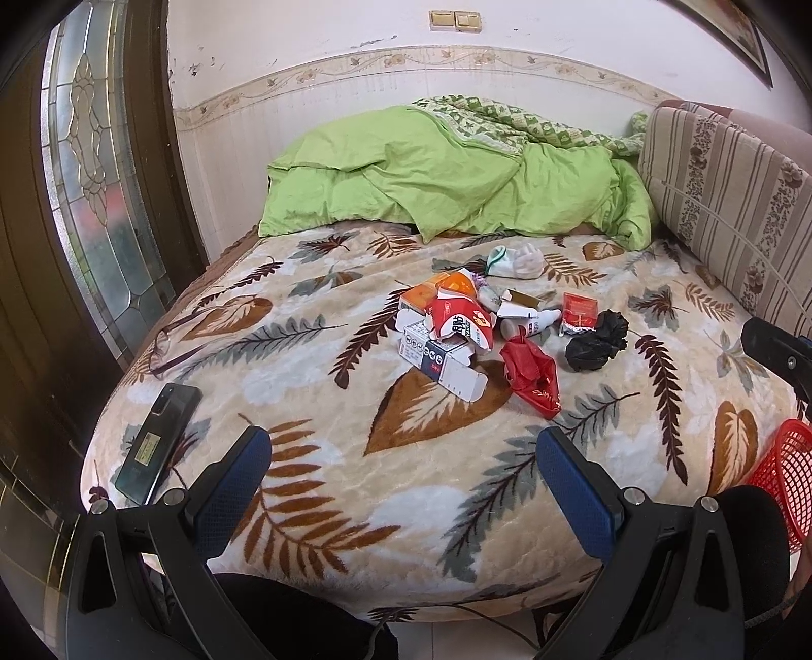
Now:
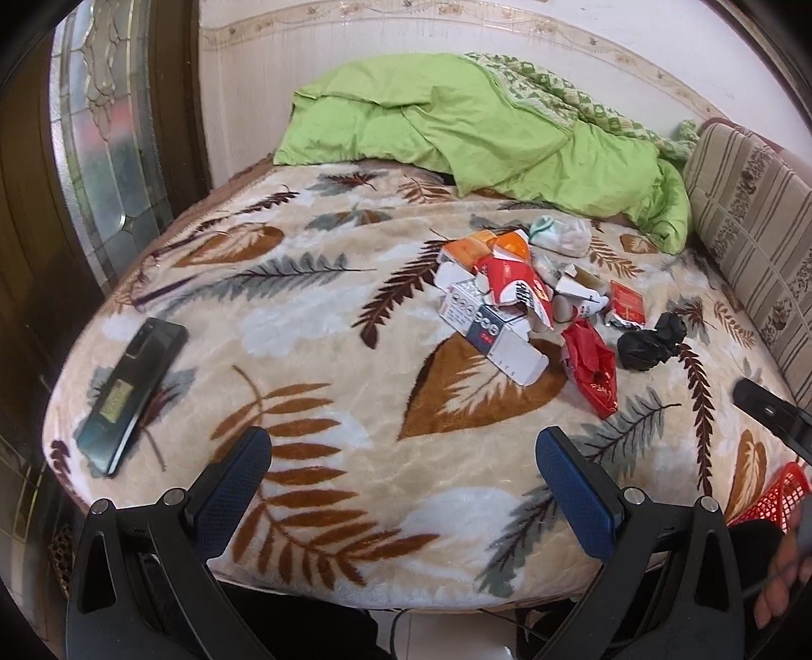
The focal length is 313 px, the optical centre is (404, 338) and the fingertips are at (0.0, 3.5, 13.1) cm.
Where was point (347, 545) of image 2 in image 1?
[329, 538]
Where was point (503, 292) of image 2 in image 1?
[443, 327]
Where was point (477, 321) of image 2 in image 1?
[426, 355]
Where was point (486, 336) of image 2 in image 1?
[435, 366]
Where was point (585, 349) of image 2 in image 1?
[522, 361]
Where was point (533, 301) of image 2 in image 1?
[470, 330]
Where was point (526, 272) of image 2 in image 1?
[465, 306]
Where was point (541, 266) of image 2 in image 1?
[484, 297]
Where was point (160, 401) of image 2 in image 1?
[183, 446]
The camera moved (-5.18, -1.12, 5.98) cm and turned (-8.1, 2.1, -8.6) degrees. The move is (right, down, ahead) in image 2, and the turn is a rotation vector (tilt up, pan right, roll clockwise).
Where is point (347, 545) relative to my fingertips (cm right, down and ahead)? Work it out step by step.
Same point in image 1: (329, 538)
Lens distortion: large, but it has little effect on this depth
With the camera's turn undone = (329, 538) rotated by (8.1, -2.1, 8.6) degrees = (298, 469)
Parallax in y = 469 - 545 = -76 px
Pixels from centre = 469 - 338 = 131 px
Depth = (focal length * move down - pixels from centre * move ahead) / parallax = (313 * (-1.12) - 131 * 5.98) / (-76) = (-350.56 - 783.38) / (-76) = -1133.94 / (-76) = 14.9 cm
Right of the camera ≈ -3.3 cm
Down from the camera ≈ 11.9 cm
Offset = (right, down, depth) - fingertips = (-3.3, 11.9, 14.9) - (0.0, 3.5, 13.1) = (-3.3, 8.4, 1.8) cm
Would the fingertips close on that exact spot? no
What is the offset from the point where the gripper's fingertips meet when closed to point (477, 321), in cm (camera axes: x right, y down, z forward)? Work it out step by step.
Same point in image 1: (426, 355)
Lens distortion: small
With the camera's turn undone = (426, 355) rotated by (8.1, -2.1, 8.6) degrees = (415, 313)
Parallax in x = 415 - 477 = -62 px
Pixels from centre = 415 - 404 = 11 px
Depth = (focal length * move right - pixels from centre * move ahead) / parallax = (313 * (-5.18) - 11 * 5.98) / (-62) = (-1621.34 - 65.78) / (-62) = -1687.12 / (-62) = 27.2 cm
Right of the camera = (x - centre x) * depth / focal length = (477 - 404) * 27.2 / 313 = 6.3 cm
Down from the camera = (y - centre y) * depth / focal length = (321 - 338) * 27.2 / 313 = -1.5 cm
Offset = (right, down, depth) - fingertips = (6.3, -1.5, 27.2) - (0.0, 3.5, 13.1) = (6.3, -5.0, 14.1) cm
Would the fingertips close on that exact spot? no
